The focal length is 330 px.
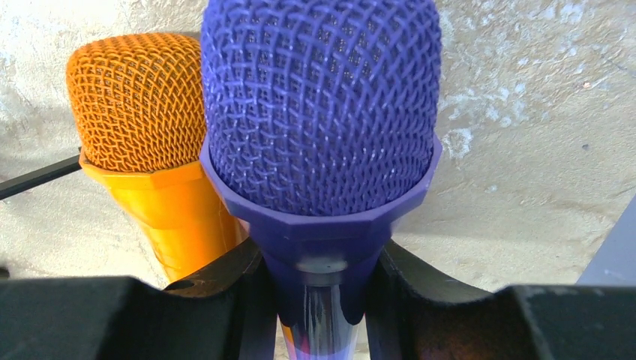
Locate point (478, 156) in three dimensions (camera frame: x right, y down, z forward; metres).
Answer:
(0.062, -0.011, 0.130)

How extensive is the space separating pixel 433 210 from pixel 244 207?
0.102 metres

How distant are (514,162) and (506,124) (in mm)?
17

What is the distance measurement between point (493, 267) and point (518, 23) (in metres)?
0.111

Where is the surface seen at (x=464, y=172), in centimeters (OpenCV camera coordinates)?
(5.8, -0.5, 13.4)

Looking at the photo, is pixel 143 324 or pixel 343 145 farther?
pixel 343 145

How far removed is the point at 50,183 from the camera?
158mm

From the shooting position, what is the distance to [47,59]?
0.124 metres

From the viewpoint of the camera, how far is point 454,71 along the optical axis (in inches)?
4.48

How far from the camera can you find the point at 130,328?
1.40 inches

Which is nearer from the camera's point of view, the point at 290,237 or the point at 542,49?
the point at 290,237

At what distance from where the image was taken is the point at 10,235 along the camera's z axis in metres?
0.180

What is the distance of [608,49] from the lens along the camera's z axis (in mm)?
106

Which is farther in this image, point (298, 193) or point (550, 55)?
point (550, 55)

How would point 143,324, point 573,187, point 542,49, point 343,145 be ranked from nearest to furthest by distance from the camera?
1. point 143,324
2. point 343,145
3. point 542,49
4. point 573,187

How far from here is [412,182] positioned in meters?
0.072

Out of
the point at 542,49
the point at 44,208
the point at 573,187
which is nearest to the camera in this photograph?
the point at 542,49

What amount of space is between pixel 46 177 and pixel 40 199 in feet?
0.212

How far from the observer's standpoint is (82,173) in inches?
5.99

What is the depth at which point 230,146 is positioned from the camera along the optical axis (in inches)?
2.56

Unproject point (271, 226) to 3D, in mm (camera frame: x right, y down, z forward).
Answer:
(-11, 9, 68)

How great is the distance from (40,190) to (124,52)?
4.77 inches

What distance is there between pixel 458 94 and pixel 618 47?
50mm
